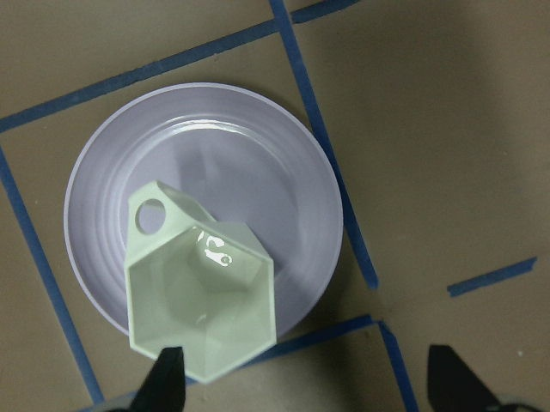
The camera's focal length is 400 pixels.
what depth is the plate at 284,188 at It's 30.1 centimetres away.
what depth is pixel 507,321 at It's 31.9 centimetres away.
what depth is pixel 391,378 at It's 32.3 centimetres away.
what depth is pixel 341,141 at It's 30.3 centimetres away.
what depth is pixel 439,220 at It's 31.0 centimetres away.
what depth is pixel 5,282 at It's 31.3 centimetres away.
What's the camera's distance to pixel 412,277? 31.4 centimetres.
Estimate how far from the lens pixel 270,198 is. I'd estimate 30.2 centimetres.
